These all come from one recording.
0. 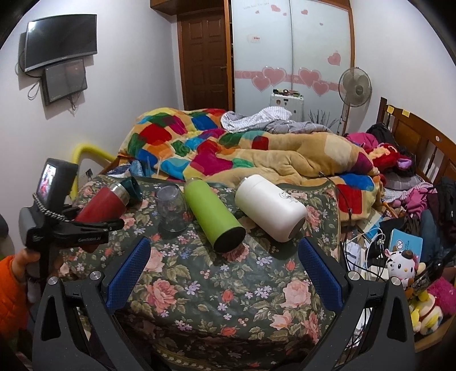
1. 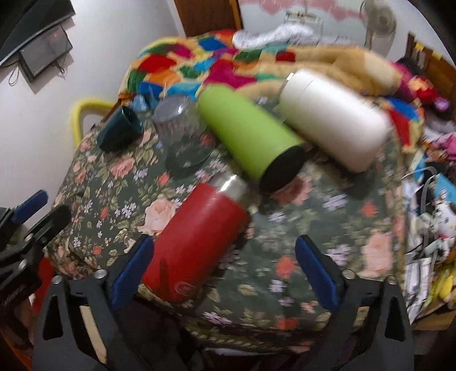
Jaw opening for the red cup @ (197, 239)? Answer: ~2.2 in.
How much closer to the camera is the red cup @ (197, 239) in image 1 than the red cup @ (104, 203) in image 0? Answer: 3.2 in.
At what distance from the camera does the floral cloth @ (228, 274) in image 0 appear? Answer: ~11.1 in.
